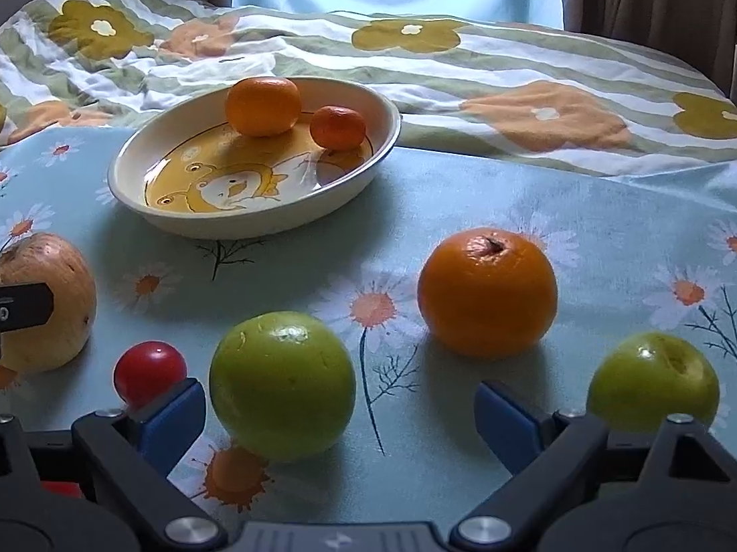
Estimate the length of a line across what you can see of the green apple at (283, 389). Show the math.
True span ≈ 5.5 cm
Edges: (266, 313), (299, 460)
Span in pixels = √((299 − 266)² + (460 − 313)²) = 151 px
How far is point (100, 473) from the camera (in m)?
0.071
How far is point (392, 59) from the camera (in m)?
0.977
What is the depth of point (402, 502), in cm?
17.0
